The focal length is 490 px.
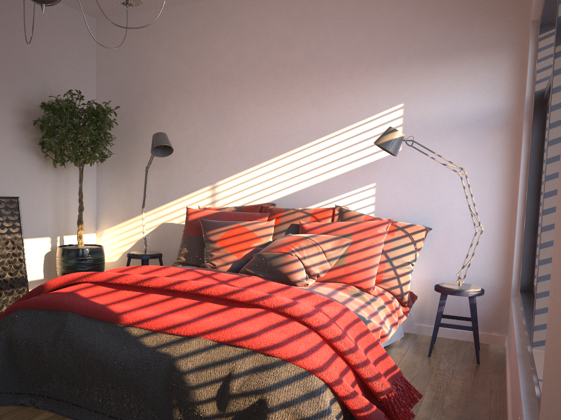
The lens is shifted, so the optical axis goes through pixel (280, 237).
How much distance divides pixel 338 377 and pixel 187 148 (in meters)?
3.37

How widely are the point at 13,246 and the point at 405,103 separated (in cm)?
354

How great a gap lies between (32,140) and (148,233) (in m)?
1.39

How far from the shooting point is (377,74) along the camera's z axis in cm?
398

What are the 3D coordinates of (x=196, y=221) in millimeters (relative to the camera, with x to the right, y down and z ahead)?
(-706, -130, 4070)

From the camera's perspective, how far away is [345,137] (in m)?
4.12

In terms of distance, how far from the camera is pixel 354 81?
13.3ft

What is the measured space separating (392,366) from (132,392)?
48.9 inches

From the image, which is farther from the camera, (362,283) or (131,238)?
(131,238)

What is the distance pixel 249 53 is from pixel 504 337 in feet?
10.6

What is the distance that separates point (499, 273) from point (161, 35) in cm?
383

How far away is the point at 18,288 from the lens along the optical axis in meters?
4.23

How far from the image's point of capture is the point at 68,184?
16.3 ft

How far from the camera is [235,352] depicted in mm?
2089

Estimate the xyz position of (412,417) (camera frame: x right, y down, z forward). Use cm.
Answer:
(55, 76, 203)

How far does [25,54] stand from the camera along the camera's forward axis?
14.6 ft

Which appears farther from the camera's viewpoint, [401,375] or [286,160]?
[286,160]

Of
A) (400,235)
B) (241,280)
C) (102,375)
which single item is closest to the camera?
(102,375)

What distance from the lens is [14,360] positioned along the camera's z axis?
2.49 meters

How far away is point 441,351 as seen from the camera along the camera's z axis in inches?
139

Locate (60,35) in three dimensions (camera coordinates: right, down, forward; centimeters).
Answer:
(-216, -198, 477)

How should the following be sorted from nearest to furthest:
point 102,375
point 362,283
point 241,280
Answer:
point 102,375 < point 241,280 < point 362,283

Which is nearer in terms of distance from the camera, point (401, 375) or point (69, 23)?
point (401, 375)
